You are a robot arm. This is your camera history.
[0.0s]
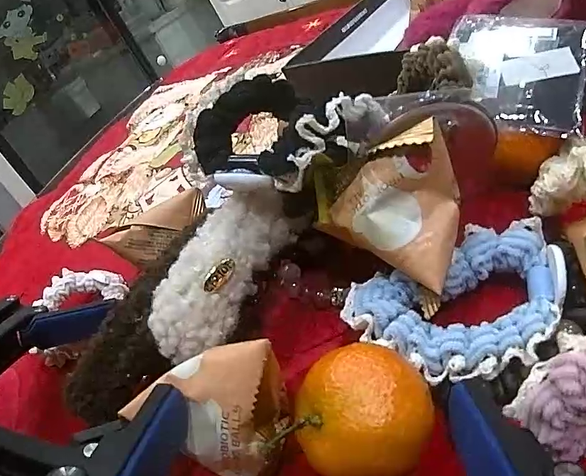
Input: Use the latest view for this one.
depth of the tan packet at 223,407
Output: 110 mm.
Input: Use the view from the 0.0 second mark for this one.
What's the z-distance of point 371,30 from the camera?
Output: 339 mm.
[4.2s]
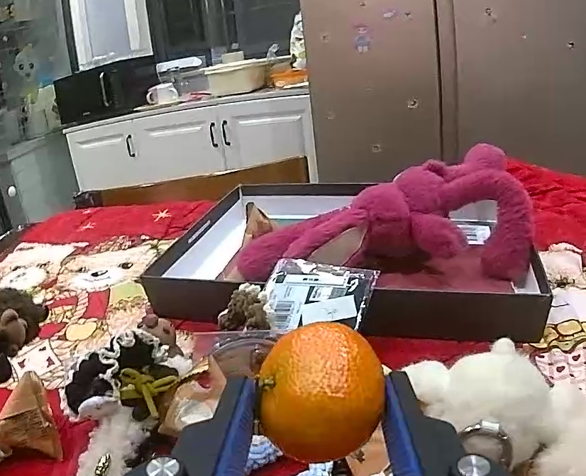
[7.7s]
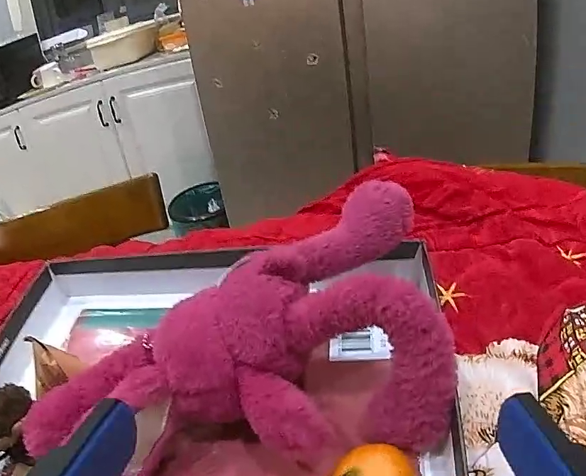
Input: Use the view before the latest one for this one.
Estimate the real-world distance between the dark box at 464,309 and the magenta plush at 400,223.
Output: 96 mm.
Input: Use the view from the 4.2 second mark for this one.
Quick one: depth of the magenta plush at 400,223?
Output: 339 mm.
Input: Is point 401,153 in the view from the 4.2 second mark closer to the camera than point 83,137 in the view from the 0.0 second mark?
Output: Yes.
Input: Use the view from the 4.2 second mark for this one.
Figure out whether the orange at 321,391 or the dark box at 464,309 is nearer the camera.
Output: The orange.
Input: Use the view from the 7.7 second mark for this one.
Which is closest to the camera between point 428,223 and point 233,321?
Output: Point 233,321.
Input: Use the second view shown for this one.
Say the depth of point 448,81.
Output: 1143 mm.
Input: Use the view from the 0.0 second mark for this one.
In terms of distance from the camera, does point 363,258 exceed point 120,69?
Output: No.
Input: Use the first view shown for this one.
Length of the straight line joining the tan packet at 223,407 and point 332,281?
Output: 73 mm.
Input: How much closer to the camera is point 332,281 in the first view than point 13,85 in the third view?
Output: 1337 mm.
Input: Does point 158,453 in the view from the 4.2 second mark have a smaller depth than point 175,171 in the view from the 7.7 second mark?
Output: Yes.
